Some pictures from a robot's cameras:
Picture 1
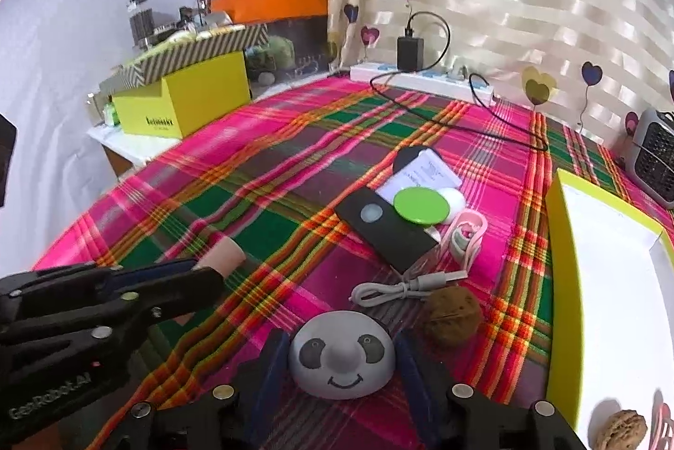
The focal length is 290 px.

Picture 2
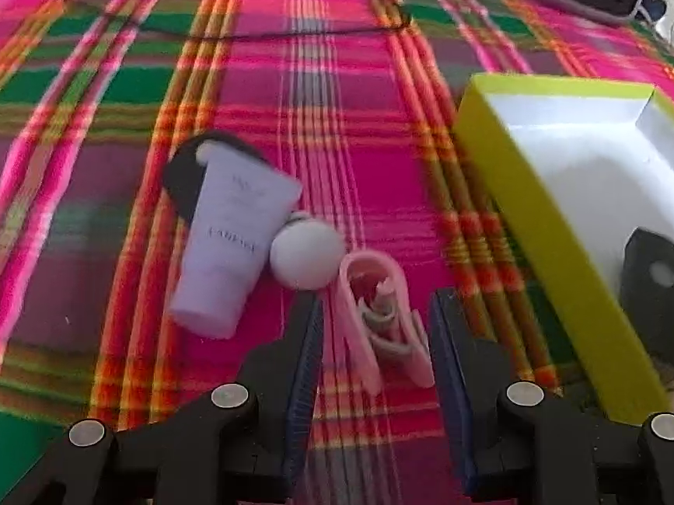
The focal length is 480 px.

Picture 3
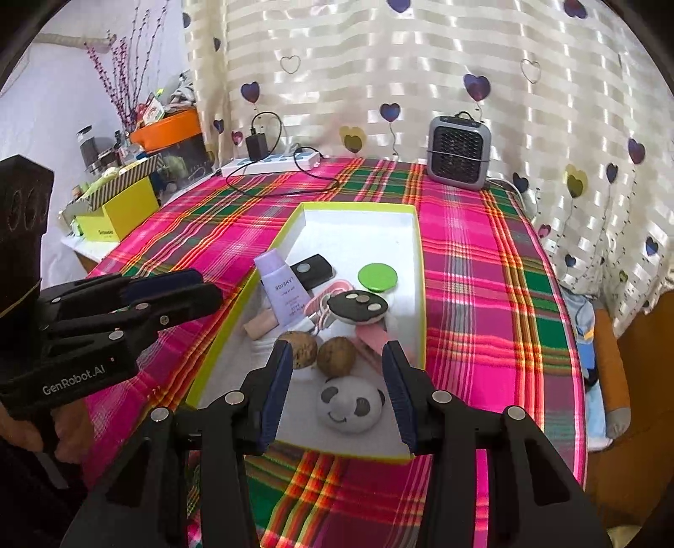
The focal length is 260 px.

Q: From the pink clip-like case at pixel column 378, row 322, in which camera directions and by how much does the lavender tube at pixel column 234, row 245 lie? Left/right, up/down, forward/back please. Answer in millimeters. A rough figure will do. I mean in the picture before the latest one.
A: left: 46 / up: 25 / back: 2
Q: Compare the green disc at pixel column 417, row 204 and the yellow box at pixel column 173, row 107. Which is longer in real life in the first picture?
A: yellow box
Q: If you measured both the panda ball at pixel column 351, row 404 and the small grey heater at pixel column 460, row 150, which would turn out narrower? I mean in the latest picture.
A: panda ball
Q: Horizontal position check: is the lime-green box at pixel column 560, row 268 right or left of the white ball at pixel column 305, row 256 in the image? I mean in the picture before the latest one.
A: right
